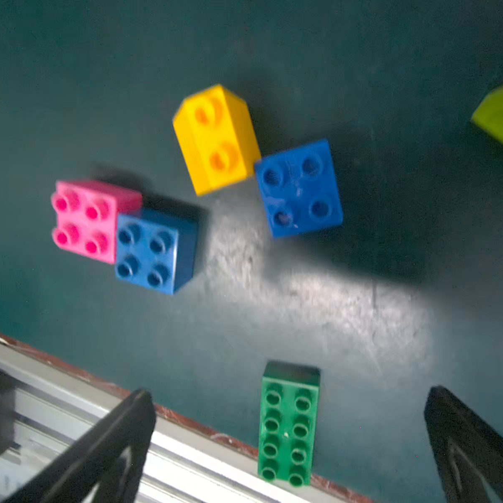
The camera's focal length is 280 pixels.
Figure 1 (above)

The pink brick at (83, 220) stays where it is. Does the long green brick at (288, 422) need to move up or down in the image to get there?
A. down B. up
B

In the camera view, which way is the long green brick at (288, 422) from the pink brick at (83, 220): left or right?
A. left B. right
B

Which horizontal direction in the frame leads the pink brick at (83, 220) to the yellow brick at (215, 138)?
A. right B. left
A

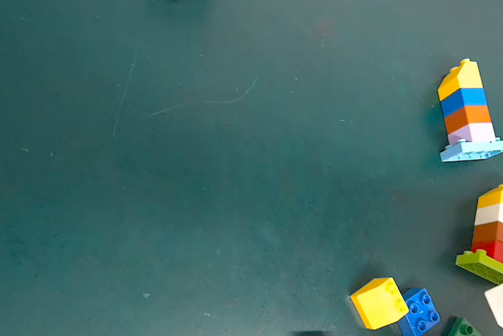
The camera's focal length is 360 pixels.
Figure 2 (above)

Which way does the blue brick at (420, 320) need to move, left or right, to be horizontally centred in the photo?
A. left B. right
A

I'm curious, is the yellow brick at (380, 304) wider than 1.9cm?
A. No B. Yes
B

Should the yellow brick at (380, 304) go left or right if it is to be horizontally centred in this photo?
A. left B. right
A

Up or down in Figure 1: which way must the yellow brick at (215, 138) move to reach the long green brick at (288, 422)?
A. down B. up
A

